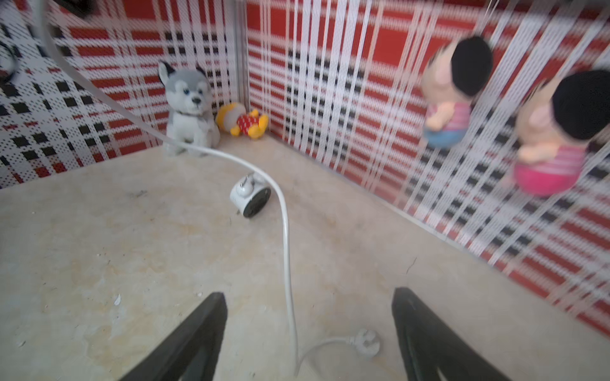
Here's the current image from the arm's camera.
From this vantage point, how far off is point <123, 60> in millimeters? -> Maybe 567 mm.
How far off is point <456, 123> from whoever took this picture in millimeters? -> About 378 mm.
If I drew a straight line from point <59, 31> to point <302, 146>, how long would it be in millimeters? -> 653 mm
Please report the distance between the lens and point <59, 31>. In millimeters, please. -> 467 mm from the camera.
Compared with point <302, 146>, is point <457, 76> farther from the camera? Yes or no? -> no
